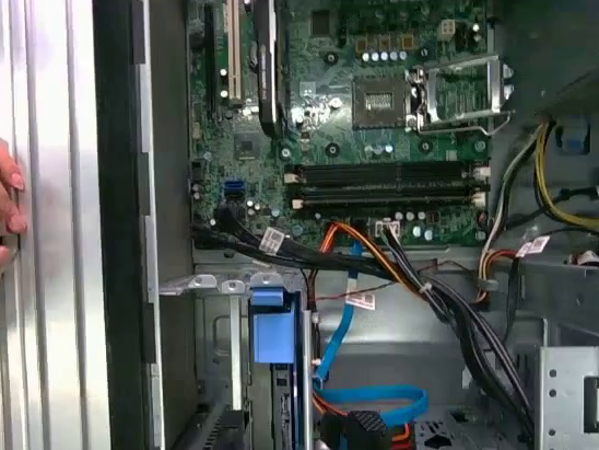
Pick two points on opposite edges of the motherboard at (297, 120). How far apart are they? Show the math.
Physical size ≈ 25.6 cm
Opposite edges: (190, 120), (492, 120)
Size in pixels = 492 - 190 = 302 px
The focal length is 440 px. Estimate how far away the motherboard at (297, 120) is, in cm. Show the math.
Depth = focal length × physical size / size in pixels = 440 × 25.6 / 302 = 37.3 cm
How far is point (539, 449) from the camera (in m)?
0.234
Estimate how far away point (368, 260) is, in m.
0.340
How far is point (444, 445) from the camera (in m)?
0.352
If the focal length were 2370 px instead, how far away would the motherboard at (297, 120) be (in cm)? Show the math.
Depth = focal length × physical size / size in pixels = 2370 × 25.6 / 302 = 200.9 cm
